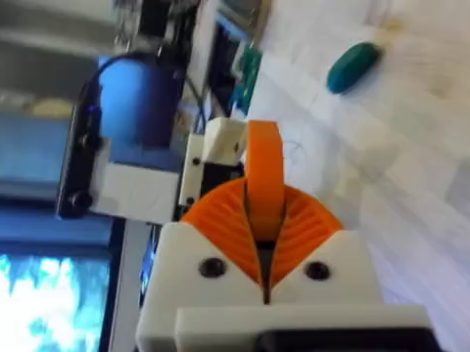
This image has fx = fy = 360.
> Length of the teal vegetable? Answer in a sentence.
The real-world length of the teal vegetable comes to approximately 3.3 in.
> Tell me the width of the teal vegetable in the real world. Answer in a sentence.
The teal vegetable is roughly 1.5 in across.
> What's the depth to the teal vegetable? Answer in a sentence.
The z-distance from the camera to the teal vegetable is 16.4 in.
